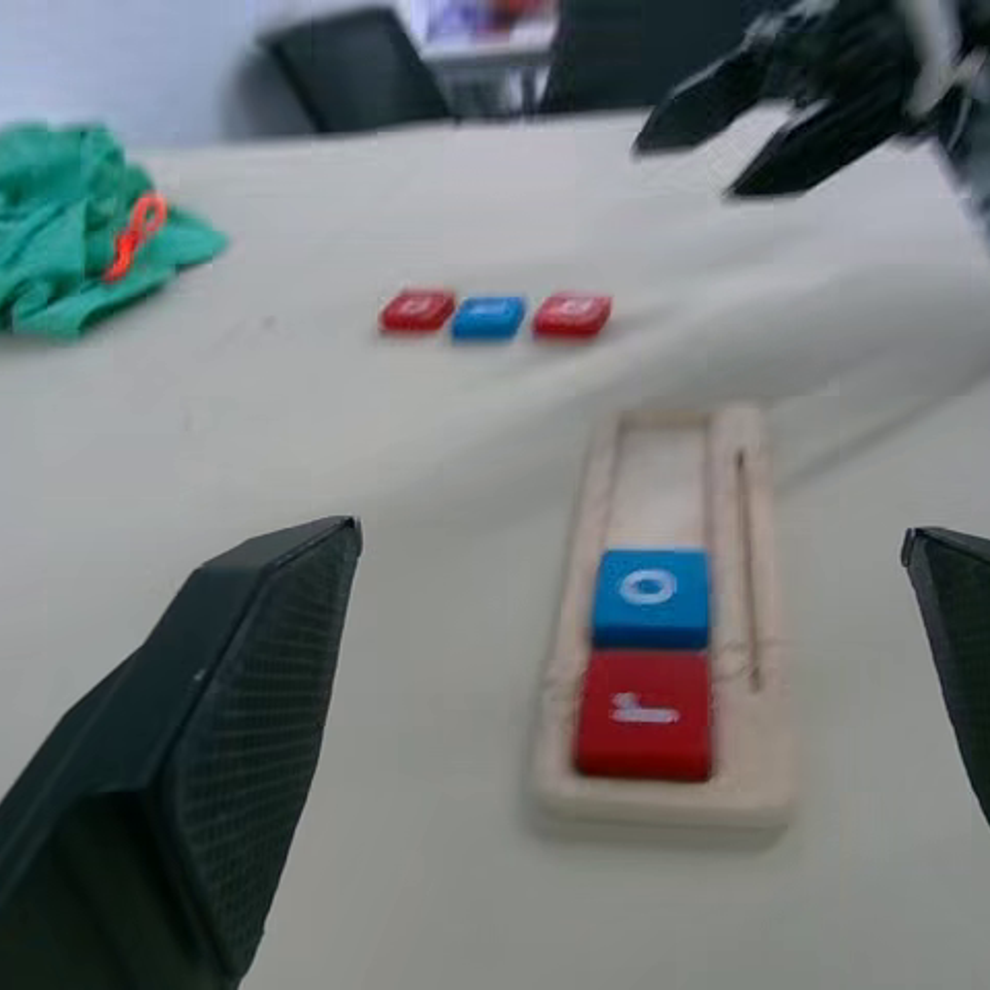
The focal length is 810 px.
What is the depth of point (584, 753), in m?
0.18
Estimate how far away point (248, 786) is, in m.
0.07
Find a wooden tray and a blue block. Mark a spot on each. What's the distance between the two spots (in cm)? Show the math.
Wooden tray: at (673, 479), depth ~ 25.9 cm
Blue block: at (650, 597), depth ~ 21.1 cm
Offset in the image plane ~ 3.4 cm
Depth offset = 25.9 - 21.1 = 4.8 cm
Straight-line distance = sqrt(offset in the image plane**2 + depth offset**2) = sqrt(3.4**2 + 4.8**2) = 5.9 cm
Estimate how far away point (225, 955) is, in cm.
6.5
